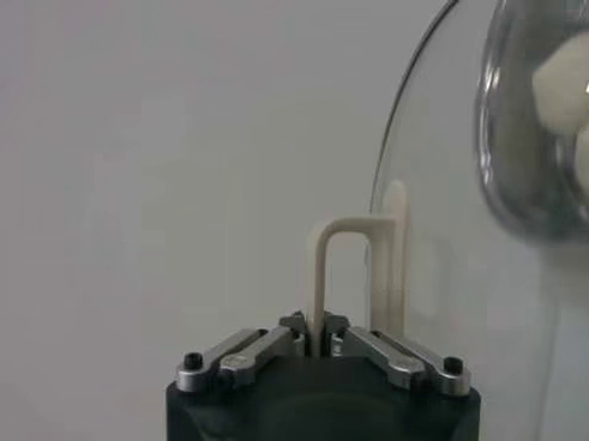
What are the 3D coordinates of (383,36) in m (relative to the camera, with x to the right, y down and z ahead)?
(0.122, -0.252, 0.538)

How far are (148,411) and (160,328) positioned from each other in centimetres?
12.8

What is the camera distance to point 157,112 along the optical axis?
0.554 meters

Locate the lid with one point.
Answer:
(475,215)

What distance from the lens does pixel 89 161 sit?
563mm

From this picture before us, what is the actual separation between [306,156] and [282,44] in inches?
6.17

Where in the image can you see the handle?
(317, 270)

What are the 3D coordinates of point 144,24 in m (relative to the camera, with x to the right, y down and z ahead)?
(-0.209, -0.274, 0.550)

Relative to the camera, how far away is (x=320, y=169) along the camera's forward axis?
551 millimetres

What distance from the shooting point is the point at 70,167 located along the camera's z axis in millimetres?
567

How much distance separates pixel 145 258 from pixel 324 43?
0.390 m

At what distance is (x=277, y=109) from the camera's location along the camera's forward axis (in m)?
0.551

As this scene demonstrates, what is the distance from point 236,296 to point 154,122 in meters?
0.270

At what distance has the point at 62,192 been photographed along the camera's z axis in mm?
570

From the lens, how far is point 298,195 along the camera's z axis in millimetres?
553

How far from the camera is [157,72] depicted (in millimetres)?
551
